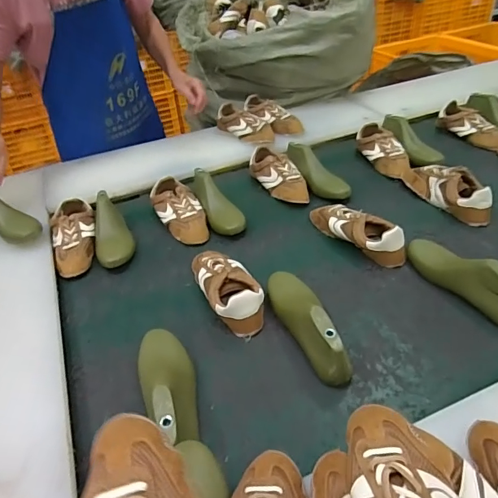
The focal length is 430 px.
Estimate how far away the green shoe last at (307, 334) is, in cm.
71.9
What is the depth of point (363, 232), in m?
0.884
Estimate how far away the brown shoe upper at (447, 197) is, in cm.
100.8
